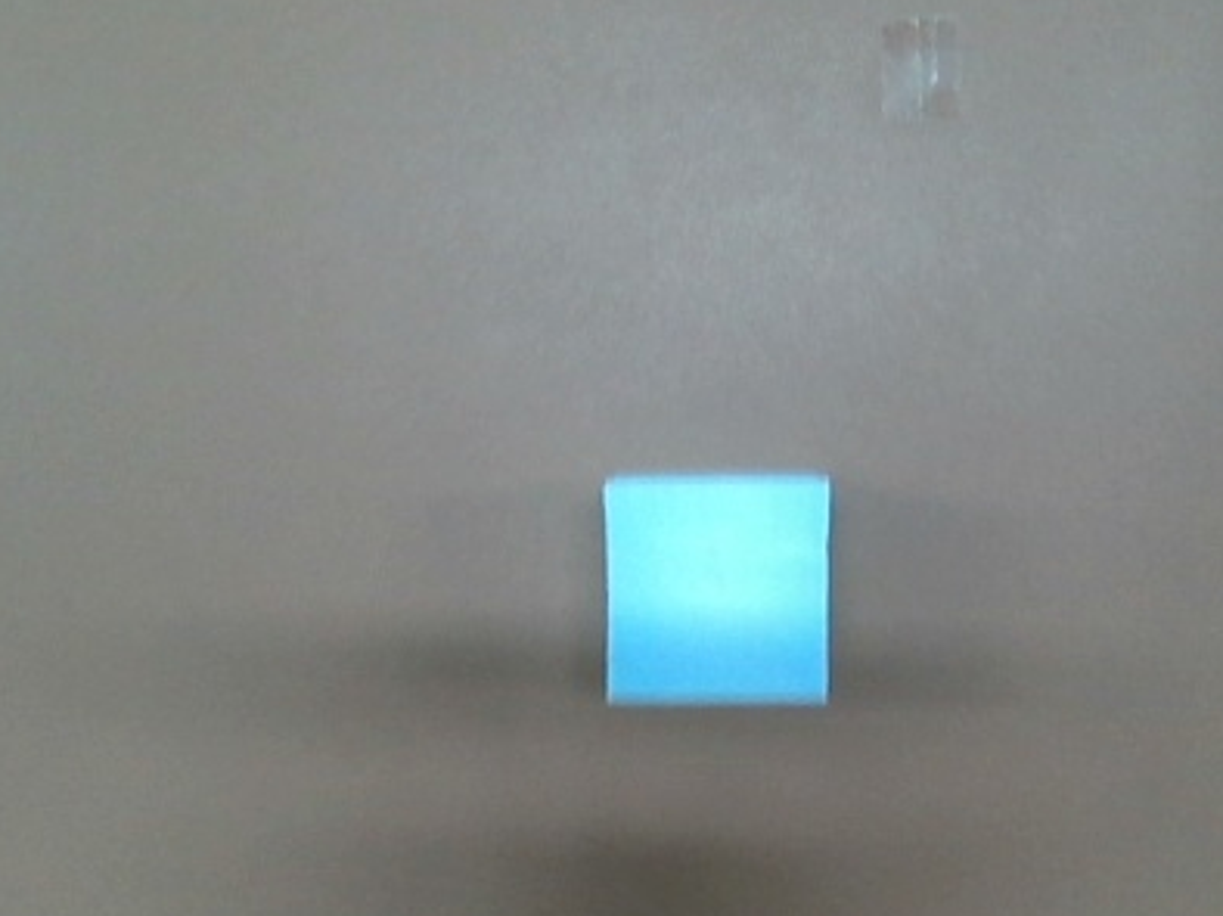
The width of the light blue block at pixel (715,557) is 6.1 centimetres.
